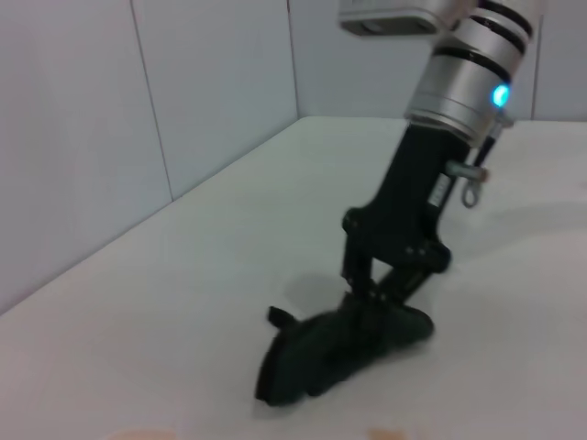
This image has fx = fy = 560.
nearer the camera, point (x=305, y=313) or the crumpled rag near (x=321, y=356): The crumpled rag near (x=321, y=356).
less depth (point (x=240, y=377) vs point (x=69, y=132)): Point (x=240, y=377).
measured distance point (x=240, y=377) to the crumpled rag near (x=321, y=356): 8 centimeters.
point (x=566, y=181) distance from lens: 68 centimeters.
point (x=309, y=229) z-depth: 62 centimeters.
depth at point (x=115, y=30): 59 centimeters.
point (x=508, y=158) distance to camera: 76 centimeters.
